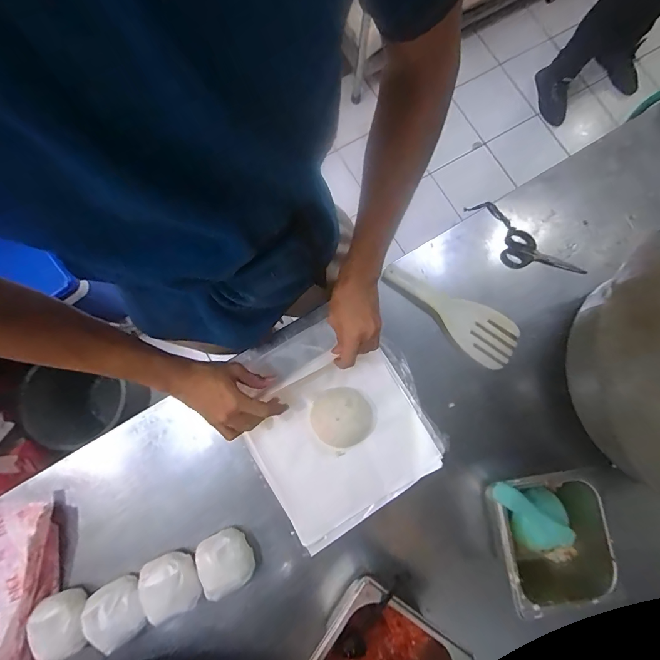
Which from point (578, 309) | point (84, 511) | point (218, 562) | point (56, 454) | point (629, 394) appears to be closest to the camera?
point (629, 394)

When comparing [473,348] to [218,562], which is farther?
[473,348]

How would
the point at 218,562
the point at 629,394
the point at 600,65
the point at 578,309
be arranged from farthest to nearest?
1. the point at 600,65
2. the point at 578,309
3. the point at 218,562
4. the point at 629,394

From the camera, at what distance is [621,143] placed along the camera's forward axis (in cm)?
70.4

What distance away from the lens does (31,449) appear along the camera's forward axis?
43.46 inches

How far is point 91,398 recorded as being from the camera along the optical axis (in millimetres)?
1343

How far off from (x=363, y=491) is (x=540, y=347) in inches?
16.20

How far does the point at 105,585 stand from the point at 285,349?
424 millimetres

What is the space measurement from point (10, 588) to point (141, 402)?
0.66 metres

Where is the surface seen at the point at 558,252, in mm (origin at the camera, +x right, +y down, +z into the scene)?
(425, -145, 678)

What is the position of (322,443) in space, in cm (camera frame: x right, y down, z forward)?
(-1.2, 18.5, 59.5)

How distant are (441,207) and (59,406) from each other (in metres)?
1.72

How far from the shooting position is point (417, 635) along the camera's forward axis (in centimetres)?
54.3

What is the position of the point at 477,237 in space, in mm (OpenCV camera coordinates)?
(278, -175, 689)

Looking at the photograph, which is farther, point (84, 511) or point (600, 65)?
point (600, 65)

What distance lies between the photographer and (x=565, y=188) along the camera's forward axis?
69.9 centimetres

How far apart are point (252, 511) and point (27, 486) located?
343 millimetres

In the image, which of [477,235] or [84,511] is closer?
[84,511]

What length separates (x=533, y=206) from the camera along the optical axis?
2.250ft

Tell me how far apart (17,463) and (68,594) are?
30.28 inches

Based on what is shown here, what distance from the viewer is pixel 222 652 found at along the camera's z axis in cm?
56.9

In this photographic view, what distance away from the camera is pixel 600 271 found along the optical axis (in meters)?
0.67

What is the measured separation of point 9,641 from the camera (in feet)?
1.57
